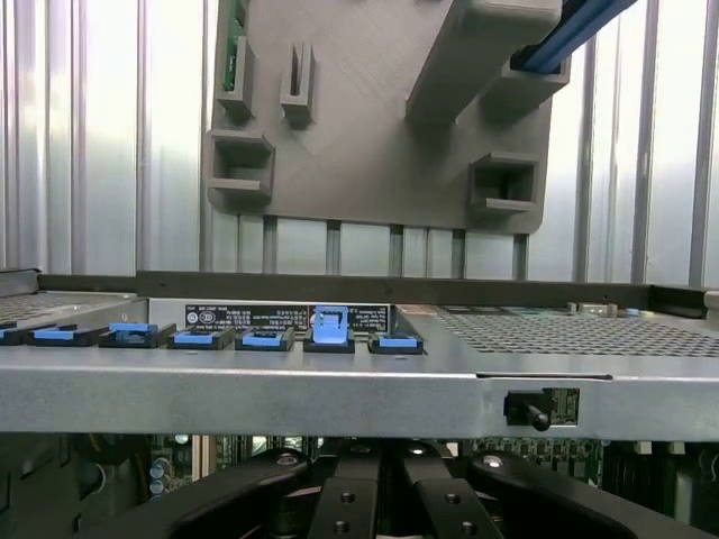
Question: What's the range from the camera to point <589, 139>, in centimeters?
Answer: 28.3 cm.

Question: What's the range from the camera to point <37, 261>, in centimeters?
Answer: 26.9 cm.

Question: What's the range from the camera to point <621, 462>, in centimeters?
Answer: 27.0 cm.

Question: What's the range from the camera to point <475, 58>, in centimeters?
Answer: 17.7 cm.

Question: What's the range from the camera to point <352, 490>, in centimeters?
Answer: 8.8 cm.

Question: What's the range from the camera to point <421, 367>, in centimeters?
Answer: 11.9 cm.

